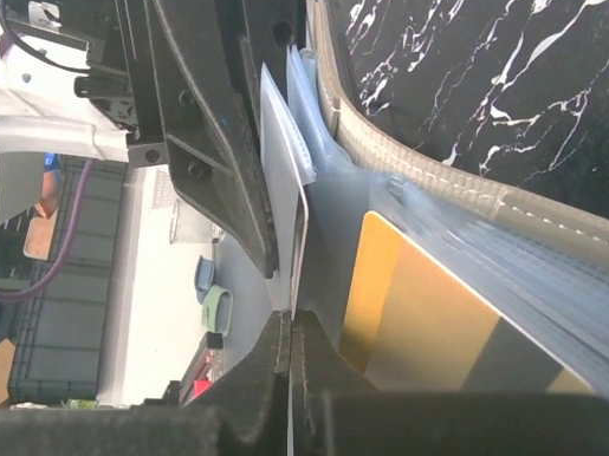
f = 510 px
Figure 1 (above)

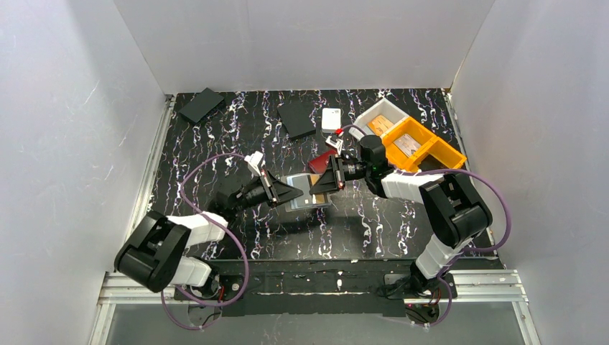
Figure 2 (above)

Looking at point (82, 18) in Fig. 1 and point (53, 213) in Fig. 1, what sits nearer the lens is point (82, 18) in Fig. 1.
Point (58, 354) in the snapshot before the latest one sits 2145 mm from the camera.
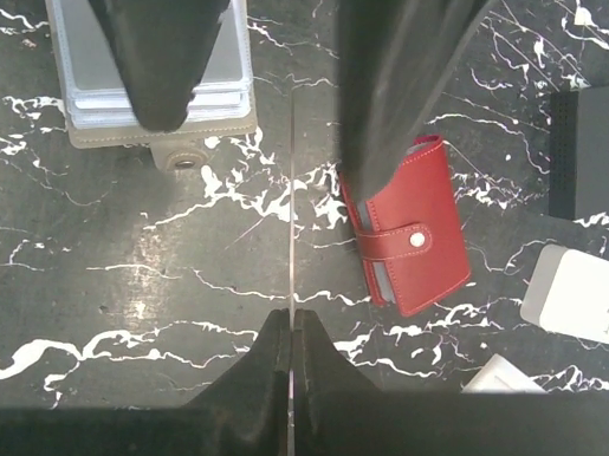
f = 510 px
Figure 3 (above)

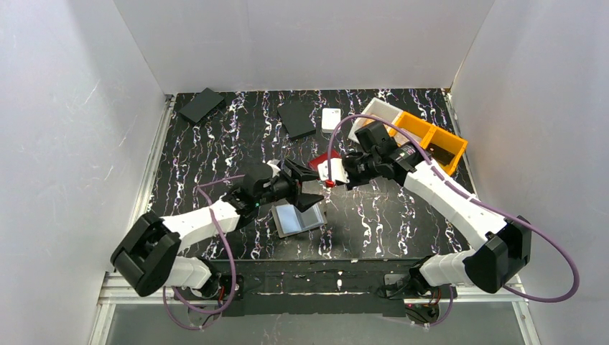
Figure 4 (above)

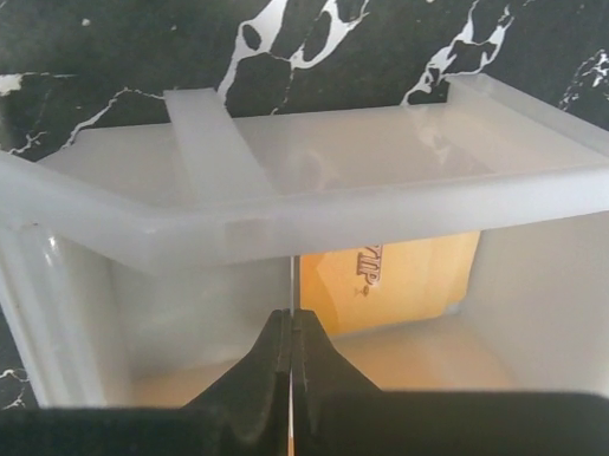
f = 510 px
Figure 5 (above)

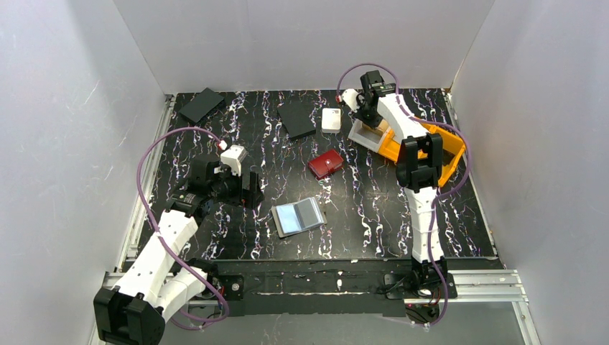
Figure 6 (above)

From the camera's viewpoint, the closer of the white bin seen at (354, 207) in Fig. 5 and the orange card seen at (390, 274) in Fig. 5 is the white bin.
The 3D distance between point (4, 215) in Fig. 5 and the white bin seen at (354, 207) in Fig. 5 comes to 73 mm.
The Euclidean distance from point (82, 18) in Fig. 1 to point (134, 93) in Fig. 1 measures 73 mm.
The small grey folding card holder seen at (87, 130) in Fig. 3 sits 266 mm from the camera.
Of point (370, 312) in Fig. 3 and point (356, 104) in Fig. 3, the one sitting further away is point (370, 312) in Fig. 3.
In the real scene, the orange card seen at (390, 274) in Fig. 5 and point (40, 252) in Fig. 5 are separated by 130 mm, point to point.
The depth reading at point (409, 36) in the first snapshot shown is 422 mm.
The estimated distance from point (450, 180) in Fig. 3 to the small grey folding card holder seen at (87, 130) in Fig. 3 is 247 mm.
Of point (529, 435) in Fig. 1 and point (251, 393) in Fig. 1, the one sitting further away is point (251, 393) in Fig. 1.
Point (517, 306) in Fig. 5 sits 198 mm from the camera.
